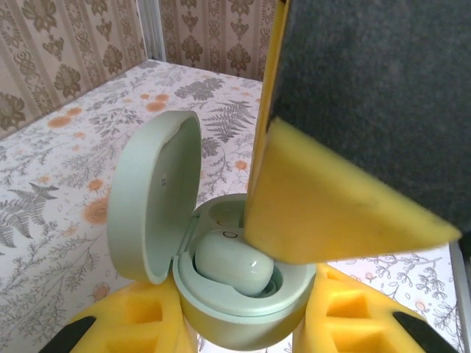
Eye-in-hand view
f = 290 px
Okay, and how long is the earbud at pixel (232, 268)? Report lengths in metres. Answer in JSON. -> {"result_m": 0.021}
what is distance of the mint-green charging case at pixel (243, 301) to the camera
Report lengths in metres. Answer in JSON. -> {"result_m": 0.065}
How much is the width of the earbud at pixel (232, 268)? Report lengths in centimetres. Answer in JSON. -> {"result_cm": 1.1}
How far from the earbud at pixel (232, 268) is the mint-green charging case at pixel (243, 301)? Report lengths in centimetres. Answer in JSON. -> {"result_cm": 0.8}
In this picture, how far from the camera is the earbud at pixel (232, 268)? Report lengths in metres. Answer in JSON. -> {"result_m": 0.070}
